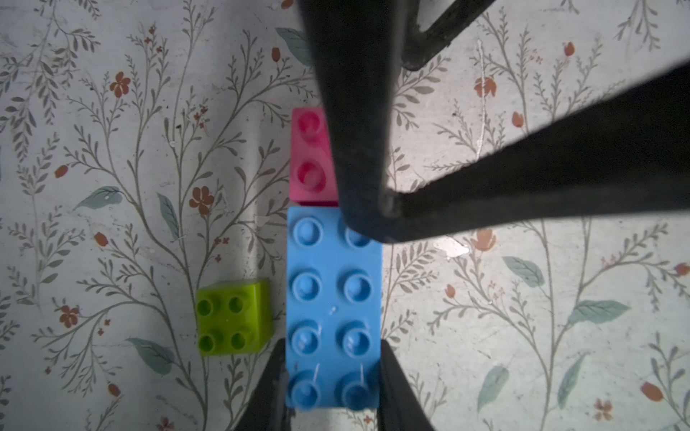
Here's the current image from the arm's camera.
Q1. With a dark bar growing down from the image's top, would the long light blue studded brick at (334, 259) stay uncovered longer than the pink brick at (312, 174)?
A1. Yes

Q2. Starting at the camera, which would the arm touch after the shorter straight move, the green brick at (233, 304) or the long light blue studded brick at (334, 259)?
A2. The long light blue studded brick

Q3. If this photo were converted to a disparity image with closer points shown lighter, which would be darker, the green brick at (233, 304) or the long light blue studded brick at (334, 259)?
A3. The green brick

